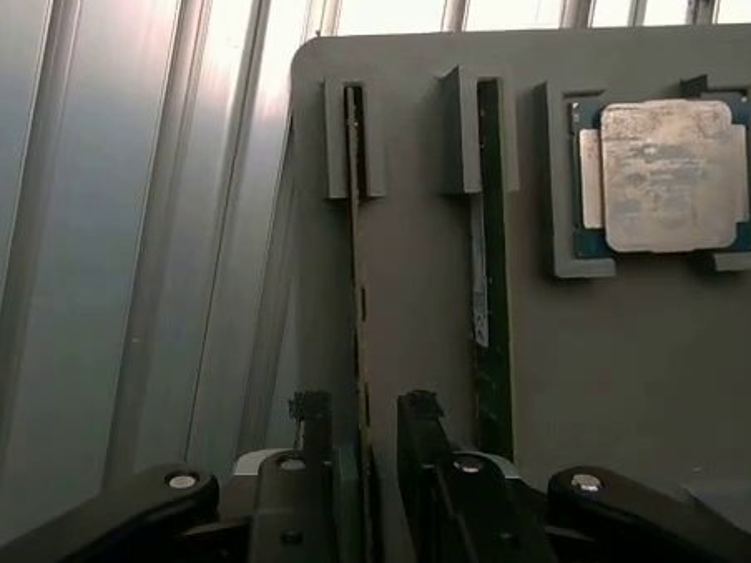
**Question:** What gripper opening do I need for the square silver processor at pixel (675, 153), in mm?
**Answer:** 42 mm

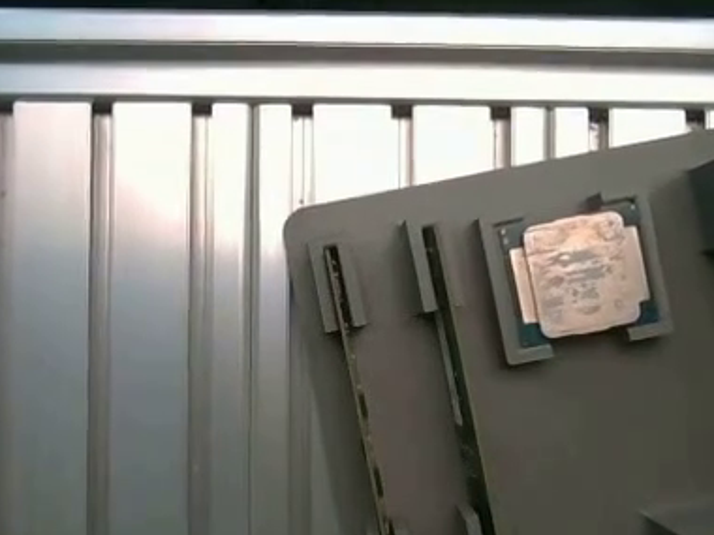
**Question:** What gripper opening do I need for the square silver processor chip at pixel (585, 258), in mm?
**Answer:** 43 mm

